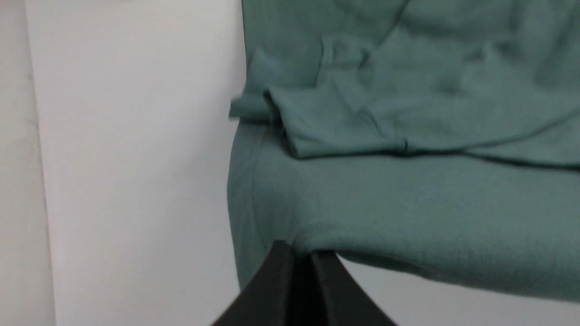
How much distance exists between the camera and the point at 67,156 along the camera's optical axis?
43.4 centimetres

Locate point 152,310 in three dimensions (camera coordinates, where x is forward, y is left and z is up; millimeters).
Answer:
(361, 123, -125)

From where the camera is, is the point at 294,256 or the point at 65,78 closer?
the point at 294,256

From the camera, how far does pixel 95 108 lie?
0.428 meters

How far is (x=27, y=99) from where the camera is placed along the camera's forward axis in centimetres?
47.1

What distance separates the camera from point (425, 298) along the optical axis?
27.7 cm

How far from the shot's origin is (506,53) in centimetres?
28.8

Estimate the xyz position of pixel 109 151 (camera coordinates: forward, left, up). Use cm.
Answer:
(41.0, 18.2, 1.7)

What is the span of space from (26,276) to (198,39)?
0.292m

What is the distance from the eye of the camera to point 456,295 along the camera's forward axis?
27.0 cm

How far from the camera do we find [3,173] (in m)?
0.441

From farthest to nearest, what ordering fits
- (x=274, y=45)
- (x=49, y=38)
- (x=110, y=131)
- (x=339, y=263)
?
(x=49, y=38)
(x=110, y=131)
(x=274, y=45)
(x=339, y=263)

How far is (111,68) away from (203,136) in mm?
145

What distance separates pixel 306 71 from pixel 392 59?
0.069 m

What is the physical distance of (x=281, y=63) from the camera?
347mm

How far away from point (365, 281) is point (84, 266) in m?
0.279

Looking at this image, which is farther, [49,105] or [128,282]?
[49,105]

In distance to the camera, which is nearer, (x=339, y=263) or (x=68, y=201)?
(x=339, y=263)

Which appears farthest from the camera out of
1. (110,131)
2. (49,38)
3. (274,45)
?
(49,38)

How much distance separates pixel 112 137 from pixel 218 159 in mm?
131

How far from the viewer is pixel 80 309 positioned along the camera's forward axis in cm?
39.4

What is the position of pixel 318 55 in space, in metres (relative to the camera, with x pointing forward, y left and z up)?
(0.340, -0.022, 0.094)

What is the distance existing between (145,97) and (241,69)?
0.110 meters
